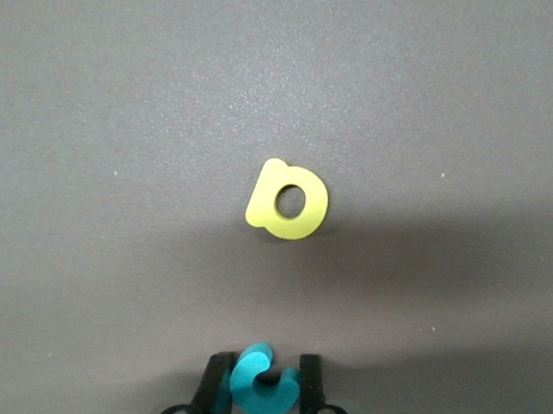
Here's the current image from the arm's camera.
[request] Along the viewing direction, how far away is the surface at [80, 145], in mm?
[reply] about 160 mm
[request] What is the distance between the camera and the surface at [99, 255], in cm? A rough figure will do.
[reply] about 16 cm
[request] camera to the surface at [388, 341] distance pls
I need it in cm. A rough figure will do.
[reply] about 15 cm
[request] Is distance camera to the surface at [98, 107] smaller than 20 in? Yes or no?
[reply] yes
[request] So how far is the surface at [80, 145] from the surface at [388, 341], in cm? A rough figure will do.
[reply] about 13 cm
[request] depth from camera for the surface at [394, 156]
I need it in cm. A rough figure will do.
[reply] about 15 cm
